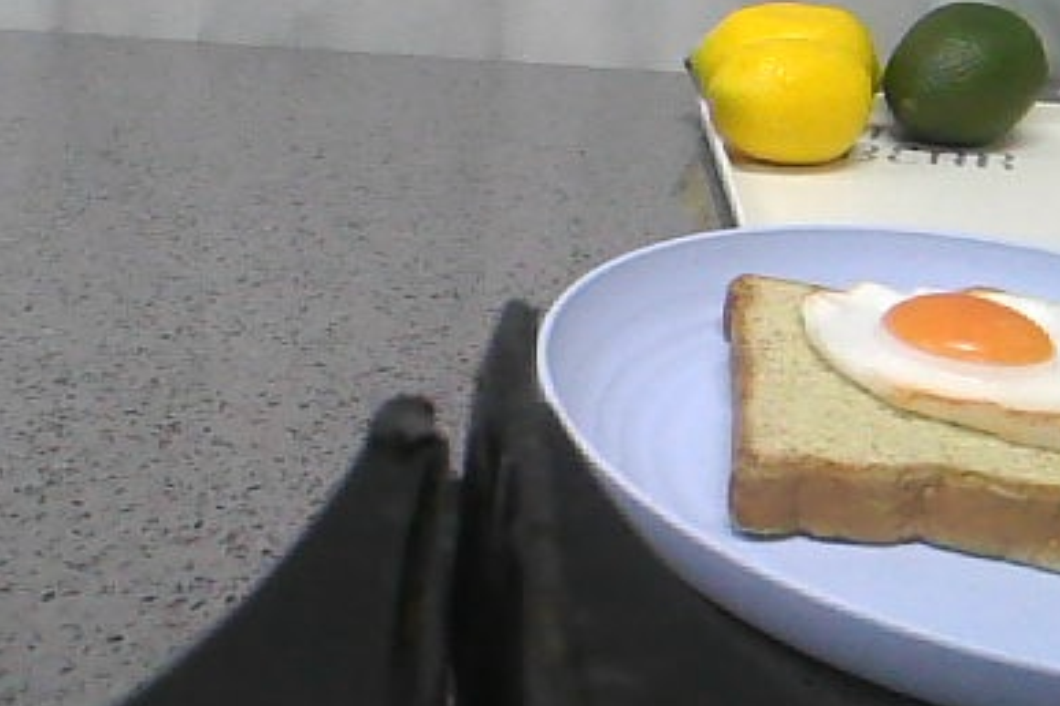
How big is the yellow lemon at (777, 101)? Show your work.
True span ≈ 6.8 cm
Edges: (710, 101), (869, 101)
Apparent span = 869 − 710 = 159 px
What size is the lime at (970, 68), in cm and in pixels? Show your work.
True span ≈ 7.6 cm
Edges: (905, 133), (1022, 17)
Apparent span = √((1022 − 905)² + (133 − 17)²) = 165 px
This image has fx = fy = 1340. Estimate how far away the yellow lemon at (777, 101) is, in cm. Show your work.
Distance from the camera = focal length × true span ÷ apparent span = 1340 × 6.8 ÷ 159 = 57.3 cm
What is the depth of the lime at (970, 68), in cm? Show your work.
Distance from the camera = focal length × true span ÷ apparent span = 1340 × 7.6 ÷ 165 = 61.7 cm
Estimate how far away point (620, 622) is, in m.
0.081
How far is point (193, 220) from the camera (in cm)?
50.5
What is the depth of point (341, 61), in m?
0.774
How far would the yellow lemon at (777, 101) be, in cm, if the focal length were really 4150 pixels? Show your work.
Distance from the camera = focal length × true span ÷ apparent span = 4150 × 6.8 ÷ 159 = 177.5 cm
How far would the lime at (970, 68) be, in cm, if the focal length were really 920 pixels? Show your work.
Distance from the camera = focal length × true span ÷ apparent span = 920 × 7.6 ÷ 165 = 42.4 cm
